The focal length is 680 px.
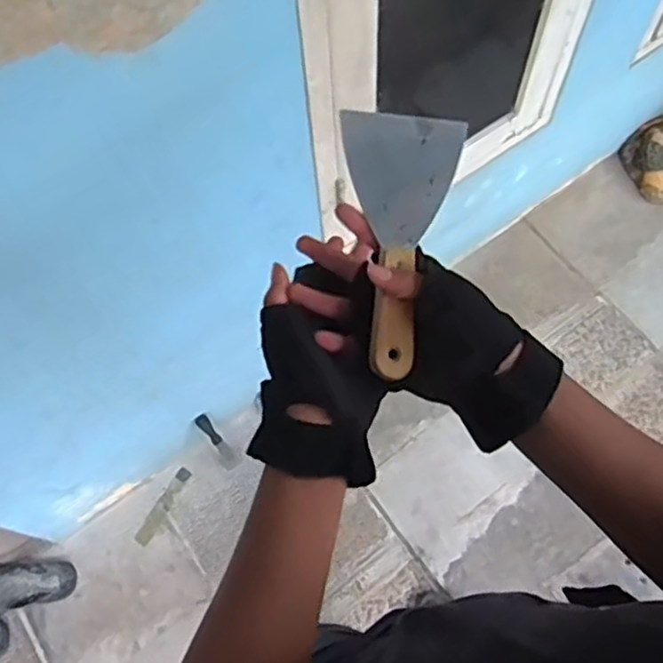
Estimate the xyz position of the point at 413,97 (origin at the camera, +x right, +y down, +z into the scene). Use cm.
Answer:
(26.2, -74.8, 217.5)

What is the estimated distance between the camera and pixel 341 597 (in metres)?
1.58

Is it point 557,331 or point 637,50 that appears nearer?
point 637,50

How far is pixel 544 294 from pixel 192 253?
1137 mm

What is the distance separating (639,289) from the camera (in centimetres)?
184.0

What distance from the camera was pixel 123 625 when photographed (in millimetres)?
1597

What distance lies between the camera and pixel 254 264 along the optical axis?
1.18 metres

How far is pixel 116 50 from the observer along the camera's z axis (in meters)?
0.71

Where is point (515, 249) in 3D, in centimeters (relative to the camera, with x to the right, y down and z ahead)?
(51.8, -23.2, 192.2)

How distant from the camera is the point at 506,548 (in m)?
1.60

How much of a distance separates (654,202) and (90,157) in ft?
5.49

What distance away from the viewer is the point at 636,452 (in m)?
0.49

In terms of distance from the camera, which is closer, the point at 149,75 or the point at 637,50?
the point at 149,75

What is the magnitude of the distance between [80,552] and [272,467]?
54.89 inches

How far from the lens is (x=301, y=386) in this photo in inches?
18.94

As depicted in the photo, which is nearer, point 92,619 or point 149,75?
point 149,75

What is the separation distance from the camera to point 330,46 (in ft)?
2.96

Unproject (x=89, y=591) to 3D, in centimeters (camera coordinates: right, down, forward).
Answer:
(-57.8, 62.1, 162.7)

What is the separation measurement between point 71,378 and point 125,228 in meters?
0.34

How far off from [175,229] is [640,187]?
1.50m

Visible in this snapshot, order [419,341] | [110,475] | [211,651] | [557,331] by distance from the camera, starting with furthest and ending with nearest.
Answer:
[557,331]
[110,475]
[419,341]
[211,651]

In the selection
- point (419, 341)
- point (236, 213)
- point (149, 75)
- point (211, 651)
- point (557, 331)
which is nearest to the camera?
point (211, 651)

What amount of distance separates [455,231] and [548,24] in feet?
1.86
